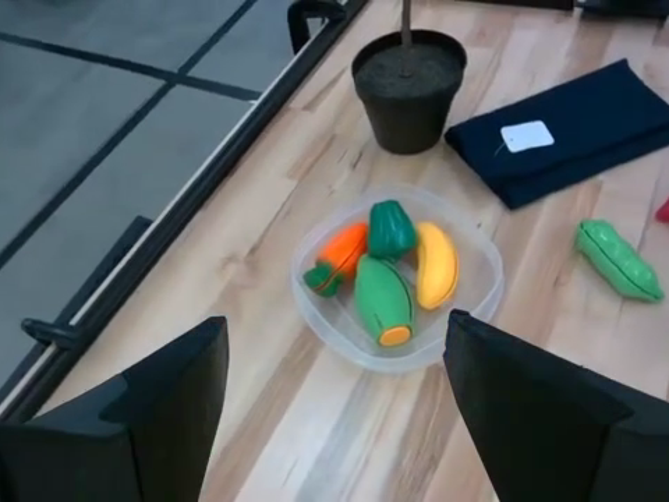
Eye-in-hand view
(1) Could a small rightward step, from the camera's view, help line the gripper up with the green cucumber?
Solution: yes
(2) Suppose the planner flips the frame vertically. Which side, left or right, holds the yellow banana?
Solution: right
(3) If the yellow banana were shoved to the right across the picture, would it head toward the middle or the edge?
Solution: the edge
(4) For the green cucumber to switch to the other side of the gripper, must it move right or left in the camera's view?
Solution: left
